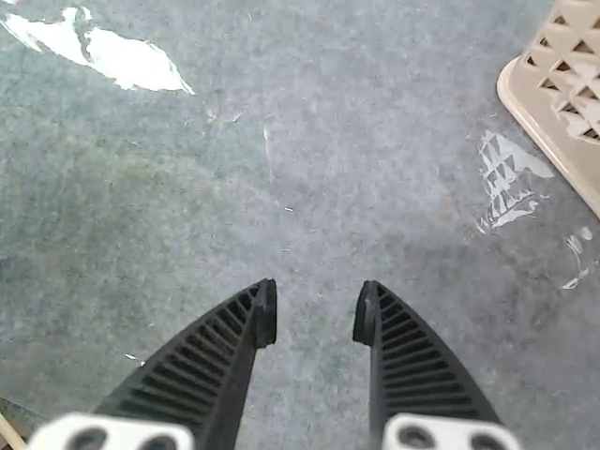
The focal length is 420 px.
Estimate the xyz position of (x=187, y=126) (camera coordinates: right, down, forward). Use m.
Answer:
(-0.075, -0.061, 0.260)

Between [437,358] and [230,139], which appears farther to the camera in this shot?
[230,139]

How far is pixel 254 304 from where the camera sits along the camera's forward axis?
12.0 centimetres

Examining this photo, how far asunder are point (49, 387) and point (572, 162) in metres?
0.309

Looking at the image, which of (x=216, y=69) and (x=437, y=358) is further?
(x=216, y=69)

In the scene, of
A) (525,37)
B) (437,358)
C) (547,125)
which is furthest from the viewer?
(525,37)

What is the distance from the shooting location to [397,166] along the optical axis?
0.243m

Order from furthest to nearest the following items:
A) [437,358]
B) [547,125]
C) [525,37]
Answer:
[525,37], [547,125], [437,358]

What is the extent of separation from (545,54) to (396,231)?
11.0cm

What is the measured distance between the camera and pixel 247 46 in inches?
10.54

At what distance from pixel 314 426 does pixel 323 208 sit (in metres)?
0.116

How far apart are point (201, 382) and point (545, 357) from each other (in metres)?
0.195

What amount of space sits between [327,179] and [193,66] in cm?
11.4

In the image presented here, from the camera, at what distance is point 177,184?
9.96 inches

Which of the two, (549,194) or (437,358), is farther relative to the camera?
(549,194)

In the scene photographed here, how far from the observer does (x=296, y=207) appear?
243mm

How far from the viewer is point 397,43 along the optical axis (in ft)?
0.846

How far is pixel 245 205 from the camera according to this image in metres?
0.246

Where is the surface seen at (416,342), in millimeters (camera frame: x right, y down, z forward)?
(26, 28, 103)

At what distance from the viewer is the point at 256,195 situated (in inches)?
9.73

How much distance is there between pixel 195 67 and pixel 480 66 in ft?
0.570

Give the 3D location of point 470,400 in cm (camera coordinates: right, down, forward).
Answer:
(3.2, 3.5, 8.4)

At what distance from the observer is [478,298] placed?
0.225 metres
